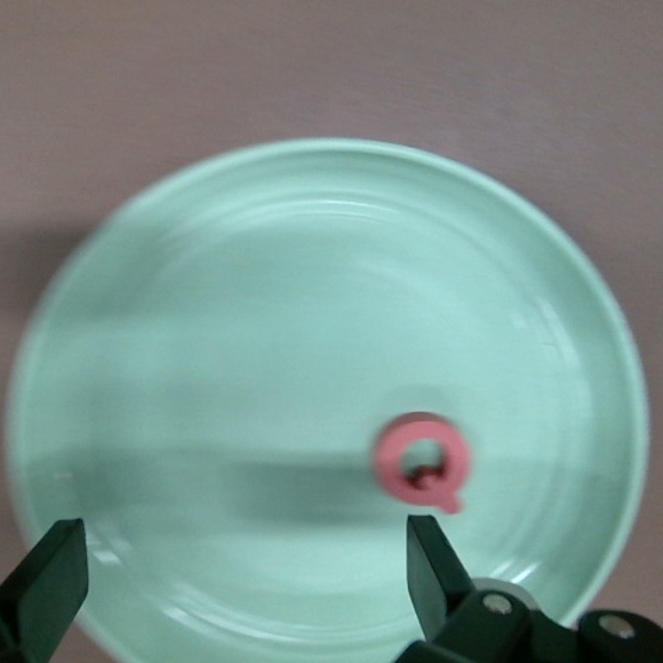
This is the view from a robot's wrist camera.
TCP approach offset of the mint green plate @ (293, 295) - 1 inch
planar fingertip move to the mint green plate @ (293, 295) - right by 1 inch and up by 3 inches
